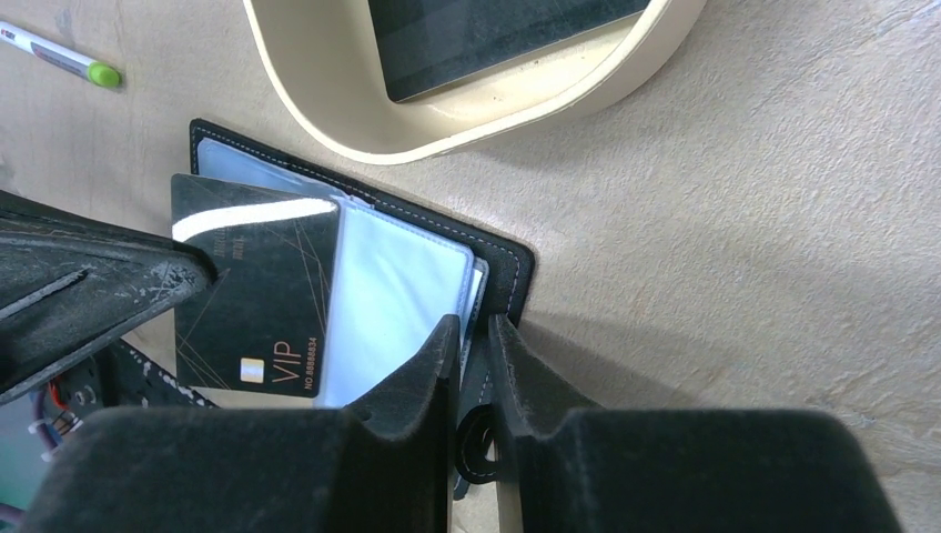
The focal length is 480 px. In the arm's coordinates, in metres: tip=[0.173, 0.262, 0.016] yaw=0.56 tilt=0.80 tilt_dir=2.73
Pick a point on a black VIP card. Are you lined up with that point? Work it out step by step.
Black VIP card: at (250, 324)
Where the gripper would land if it went straight down: (476, 322)
Error right in the picture ≈ -0.086 m
Error up in the picture ≈ -0.011 m
Picture right, in the arm's axes = (cos(yaw), sin(yaw)) = (cos(0.56), sin(0.56)) = (0.847, 0.531)
Picture up, in the arm's axes = (-sin(yaw), cos(yaw)) = (-0.531, 0.847)
Move = error right · picture right + error up · picture up = -0.086 · (0.847, 0.531) + (-0.011) · (-0.531, 0.847) = (-0.067, -0.055) m
Target = tip + move = (0.173, 0.262) + (-0.067, -0.055) = (0.106, 0.207) m
Distance to move = √((-0.067)² + (-0.055)²) = 0.087 m
Lined up (within 0.02 m)? 0.087 ≥ 0.02, so no
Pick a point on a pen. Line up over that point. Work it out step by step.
Pen: at (30, 43)
Where the gripper would land if it went straight down: (476, 322)
Error right in the picture ≈ -0.248 m
Error up in the picture ≈ 0.102 m
Picture right, in the arm's axes = (cos(yaw), sin(yaw)) = (cos(0.56), sin(0.56)) = (0.847, 0.531)
Picture up, in the arm's axes = (-sin(yaw), cos(yaw)) = (-0.531, 0.847)
Move = error right · picture right + error up · picture up = -0.248 · (0.847, 0.531) + 0.102 · (-0.531, 0.847) = (-0.264, -0.045) m
Target = tip + move = (0.173, 0.262) + (-0.264, -0.045) = (-0.091, 0.217) m
Distance to move = √((-0.264)² + (-0.045)²) = 0.268 m
Lined up to begin with (within 0.02 m)? 0.268 ≥ 0.02, so no
